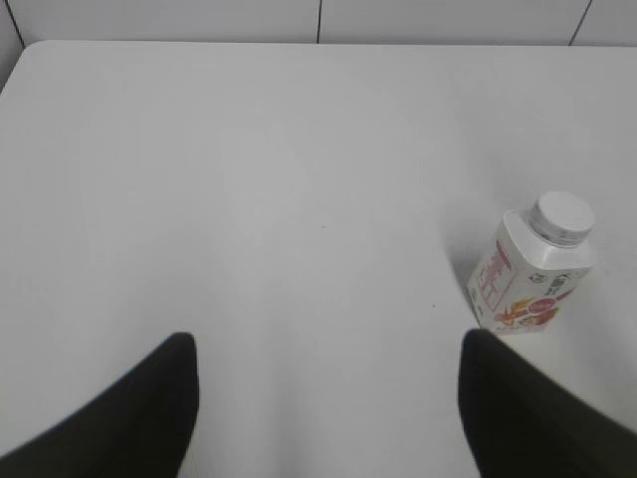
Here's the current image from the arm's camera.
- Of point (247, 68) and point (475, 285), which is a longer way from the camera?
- Point (247, 68)
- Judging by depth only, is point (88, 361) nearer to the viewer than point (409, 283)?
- Yes
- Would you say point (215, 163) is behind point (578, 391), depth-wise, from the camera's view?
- Yes
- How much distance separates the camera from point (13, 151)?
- 517mm
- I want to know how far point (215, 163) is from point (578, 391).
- 390mm
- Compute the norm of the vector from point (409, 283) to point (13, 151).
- 428mm
